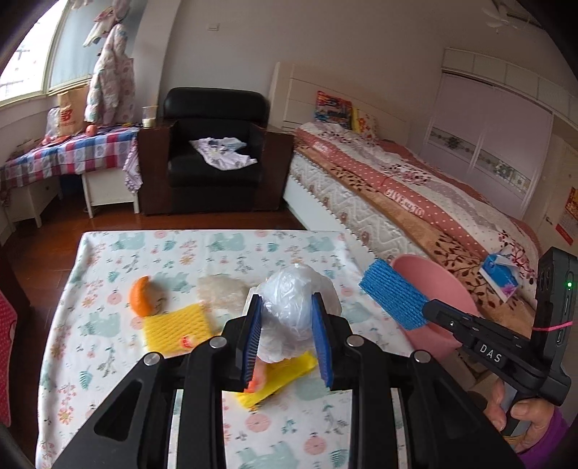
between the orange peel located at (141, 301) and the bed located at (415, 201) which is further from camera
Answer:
The bed
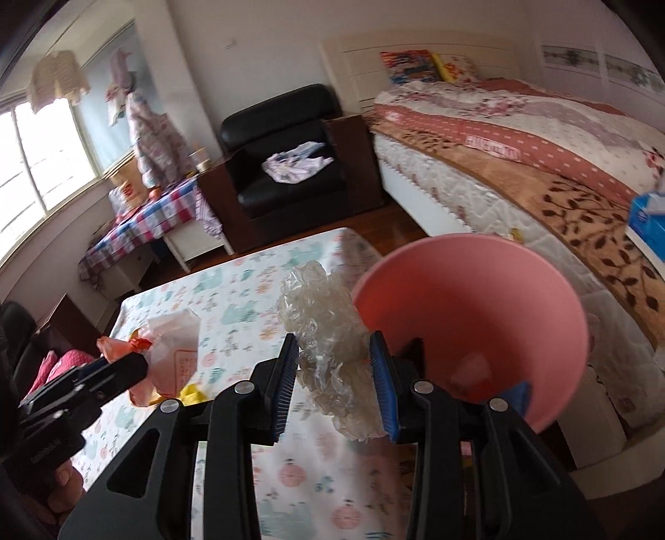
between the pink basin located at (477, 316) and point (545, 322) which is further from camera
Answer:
The pink basin located at (477, 316)
